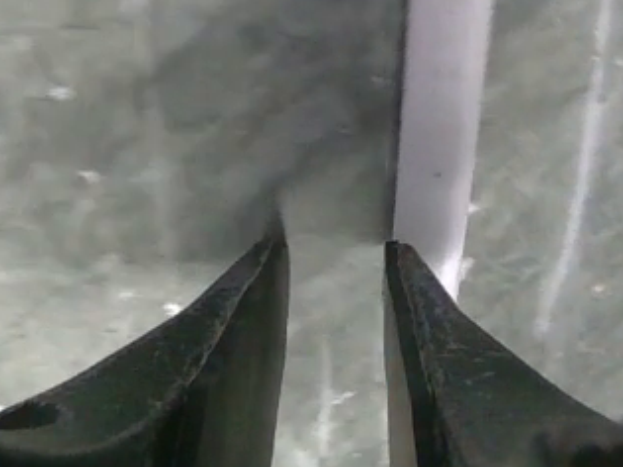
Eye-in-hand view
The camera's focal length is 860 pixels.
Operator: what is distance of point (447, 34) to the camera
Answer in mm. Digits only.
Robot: 135
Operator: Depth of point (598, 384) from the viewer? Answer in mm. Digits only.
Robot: 204
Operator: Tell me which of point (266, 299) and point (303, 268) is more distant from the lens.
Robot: point (303, 268)
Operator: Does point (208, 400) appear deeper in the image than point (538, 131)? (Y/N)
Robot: N.
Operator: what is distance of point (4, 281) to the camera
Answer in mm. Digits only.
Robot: 142
